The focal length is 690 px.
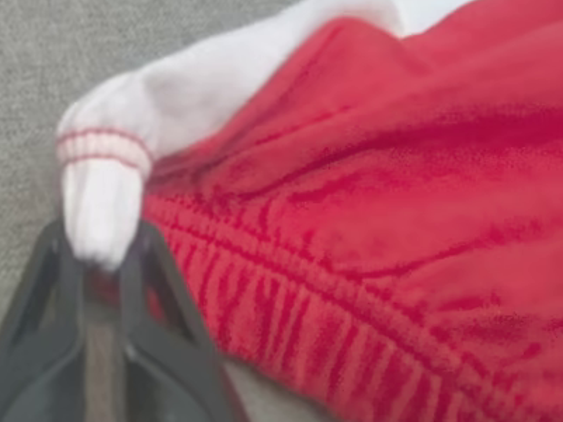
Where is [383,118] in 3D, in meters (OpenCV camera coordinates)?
(0.017, -0.016, 0.124)

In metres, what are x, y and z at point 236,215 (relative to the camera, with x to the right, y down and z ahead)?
(-0.007, 0.001, 0.113)

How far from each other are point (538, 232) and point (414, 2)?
6.5 cm

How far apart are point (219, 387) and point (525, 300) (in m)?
0.060

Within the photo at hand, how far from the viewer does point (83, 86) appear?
5.01 inches

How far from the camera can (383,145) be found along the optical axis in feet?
0.414

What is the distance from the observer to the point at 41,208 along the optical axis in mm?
110

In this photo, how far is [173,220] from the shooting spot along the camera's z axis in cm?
10.9

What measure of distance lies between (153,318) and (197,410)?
0.016 meters

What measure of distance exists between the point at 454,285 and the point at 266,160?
0.113 ft

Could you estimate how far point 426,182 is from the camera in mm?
128

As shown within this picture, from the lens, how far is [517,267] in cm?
12.0

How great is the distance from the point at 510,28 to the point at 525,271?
68 mm

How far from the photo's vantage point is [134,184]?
0.096m

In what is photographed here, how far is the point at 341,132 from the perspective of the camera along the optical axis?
0.398 ft

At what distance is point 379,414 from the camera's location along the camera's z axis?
10.8 cm

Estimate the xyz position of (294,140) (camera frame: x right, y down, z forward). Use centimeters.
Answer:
(0.2, -1.2, 11.9)

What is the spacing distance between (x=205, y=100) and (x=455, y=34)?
69 millimetres
